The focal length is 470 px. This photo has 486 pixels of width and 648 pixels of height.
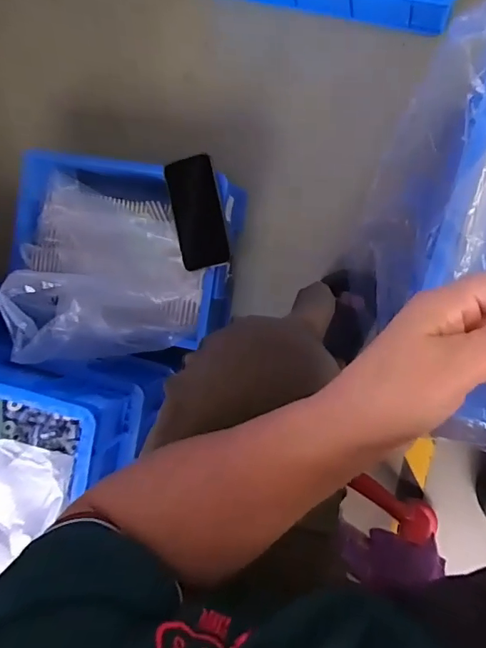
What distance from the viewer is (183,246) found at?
0.688 meters

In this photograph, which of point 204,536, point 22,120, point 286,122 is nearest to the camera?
point 204,536

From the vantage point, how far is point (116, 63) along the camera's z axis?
54.94 inches

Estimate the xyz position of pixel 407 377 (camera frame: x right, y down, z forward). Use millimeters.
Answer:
(80, 25, 227)

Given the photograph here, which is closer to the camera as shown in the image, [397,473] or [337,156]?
[397,473]

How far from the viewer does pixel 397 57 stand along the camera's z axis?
0.869 m

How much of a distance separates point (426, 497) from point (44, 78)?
1308 millimetres

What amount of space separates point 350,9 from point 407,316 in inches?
25.76

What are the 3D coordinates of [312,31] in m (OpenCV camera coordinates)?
(0.132, -0.560, 0.846)

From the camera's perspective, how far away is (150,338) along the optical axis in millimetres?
692

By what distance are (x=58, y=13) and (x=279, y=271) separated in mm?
939

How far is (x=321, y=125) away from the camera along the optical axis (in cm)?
92.9

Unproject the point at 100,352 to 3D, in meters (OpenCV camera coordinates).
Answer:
(-0.186, 0.034, 0.657)

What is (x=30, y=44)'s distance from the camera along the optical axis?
1.186 m

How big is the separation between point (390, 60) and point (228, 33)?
32.3 cm

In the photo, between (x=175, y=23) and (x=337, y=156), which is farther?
(x=337, y=156)

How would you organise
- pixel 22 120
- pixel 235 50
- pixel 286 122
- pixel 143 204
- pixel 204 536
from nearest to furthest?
pixel 204 536, pixel 143 204, pixel 235 50, pixel 286 122, pixel 22 120

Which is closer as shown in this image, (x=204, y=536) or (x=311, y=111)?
(x=204, y=536)

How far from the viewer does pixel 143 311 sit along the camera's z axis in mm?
676

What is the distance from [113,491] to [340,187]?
32.20 inches

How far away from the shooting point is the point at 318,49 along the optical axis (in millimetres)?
864

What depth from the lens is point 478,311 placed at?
0.234 metres

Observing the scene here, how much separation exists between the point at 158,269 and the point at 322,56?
552mm
